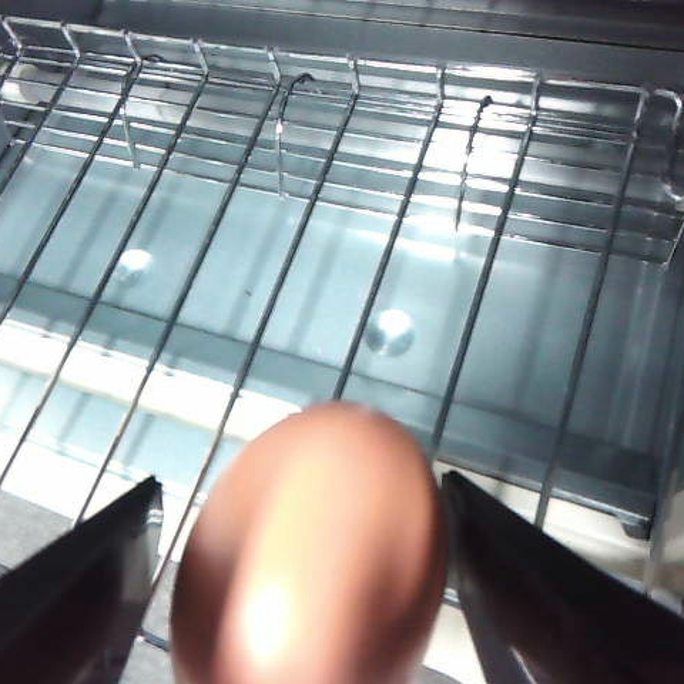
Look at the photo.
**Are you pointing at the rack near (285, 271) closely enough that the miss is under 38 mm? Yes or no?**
Yes.

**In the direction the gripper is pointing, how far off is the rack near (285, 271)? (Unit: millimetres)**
About 109 mm.

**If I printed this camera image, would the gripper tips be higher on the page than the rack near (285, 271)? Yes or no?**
No.

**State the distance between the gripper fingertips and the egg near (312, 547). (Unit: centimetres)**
About 2.1 cm.

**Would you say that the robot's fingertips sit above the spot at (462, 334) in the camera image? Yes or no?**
No.

